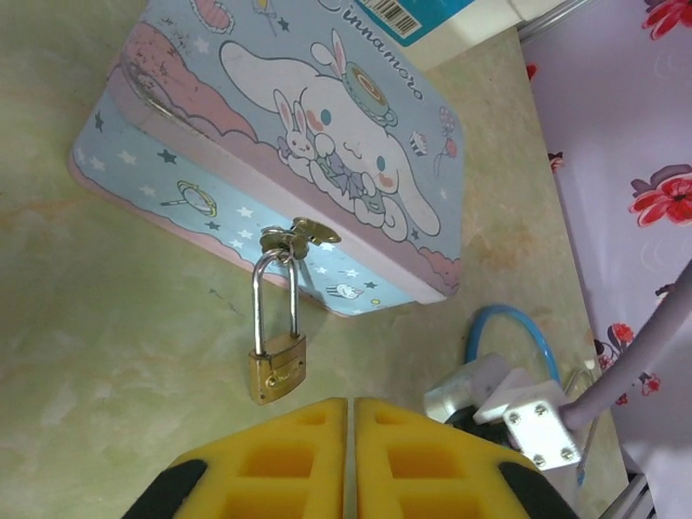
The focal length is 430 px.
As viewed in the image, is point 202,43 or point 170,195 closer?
point 202,43

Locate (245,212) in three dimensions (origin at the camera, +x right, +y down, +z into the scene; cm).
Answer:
(-4.0, -1.9, 17.0)

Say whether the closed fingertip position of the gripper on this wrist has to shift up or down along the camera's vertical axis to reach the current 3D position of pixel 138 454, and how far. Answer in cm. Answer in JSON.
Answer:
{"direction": "down", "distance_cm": 4.6}

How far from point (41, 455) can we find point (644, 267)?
71.2 centimetres

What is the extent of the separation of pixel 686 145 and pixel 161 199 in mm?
701

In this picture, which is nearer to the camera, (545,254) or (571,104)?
(545,254)

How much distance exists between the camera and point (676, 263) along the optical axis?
58.4cm

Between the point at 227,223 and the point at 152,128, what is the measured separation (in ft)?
0.185

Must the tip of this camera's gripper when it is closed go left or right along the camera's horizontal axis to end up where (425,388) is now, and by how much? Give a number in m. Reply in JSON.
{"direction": "right", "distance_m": 0.055}

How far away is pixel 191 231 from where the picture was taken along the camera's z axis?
19.3 centimetres

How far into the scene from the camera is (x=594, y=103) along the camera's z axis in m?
0.673

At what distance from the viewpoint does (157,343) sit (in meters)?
0.179

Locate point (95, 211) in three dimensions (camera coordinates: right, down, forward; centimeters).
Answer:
(-10.4, -2.0, 17.5)

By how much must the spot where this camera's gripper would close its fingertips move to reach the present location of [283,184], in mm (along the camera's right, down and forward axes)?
(-23, -56, 55)

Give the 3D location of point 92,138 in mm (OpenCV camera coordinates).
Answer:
(-91, -43, 151)

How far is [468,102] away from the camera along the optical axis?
19.01 inches

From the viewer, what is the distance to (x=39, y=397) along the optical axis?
147mm

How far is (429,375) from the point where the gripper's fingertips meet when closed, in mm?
225

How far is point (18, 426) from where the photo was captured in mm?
141

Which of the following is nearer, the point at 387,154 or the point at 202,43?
the point at 202,43

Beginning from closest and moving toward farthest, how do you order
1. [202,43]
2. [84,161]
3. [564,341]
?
1. [202,43]
2. [84,161]
3. [564,341]

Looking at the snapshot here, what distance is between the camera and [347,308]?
0.243 m

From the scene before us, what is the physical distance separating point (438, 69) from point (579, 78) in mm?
386

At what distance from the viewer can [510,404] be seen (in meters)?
0.168

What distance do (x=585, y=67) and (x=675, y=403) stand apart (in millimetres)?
524

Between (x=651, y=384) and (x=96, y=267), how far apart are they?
701 mm

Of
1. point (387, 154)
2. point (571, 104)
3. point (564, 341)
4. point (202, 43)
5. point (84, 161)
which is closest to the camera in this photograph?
point (202, 43)
